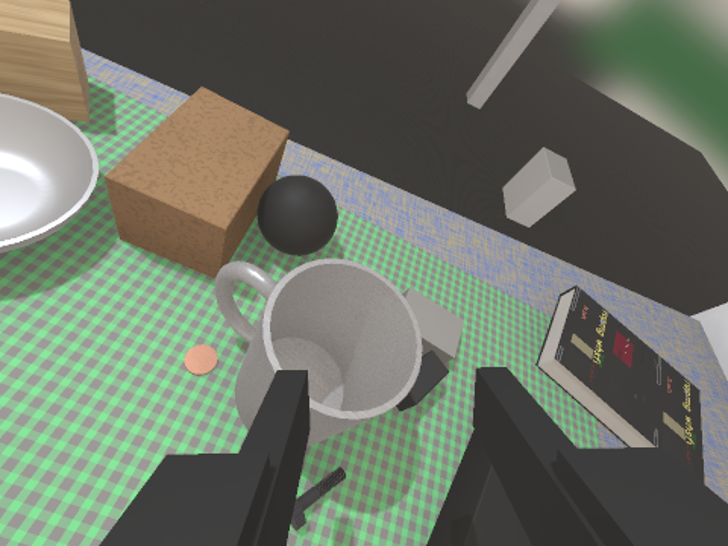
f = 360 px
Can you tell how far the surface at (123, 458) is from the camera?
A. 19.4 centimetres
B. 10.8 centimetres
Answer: A.
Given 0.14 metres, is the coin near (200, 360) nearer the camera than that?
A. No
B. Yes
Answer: A.
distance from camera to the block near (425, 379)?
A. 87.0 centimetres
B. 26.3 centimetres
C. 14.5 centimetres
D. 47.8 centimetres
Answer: B.
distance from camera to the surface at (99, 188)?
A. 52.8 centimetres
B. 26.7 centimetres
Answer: B.
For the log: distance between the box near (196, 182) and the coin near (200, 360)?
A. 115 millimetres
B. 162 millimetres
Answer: A.
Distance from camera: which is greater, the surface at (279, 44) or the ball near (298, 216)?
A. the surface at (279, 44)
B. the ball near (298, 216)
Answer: A.
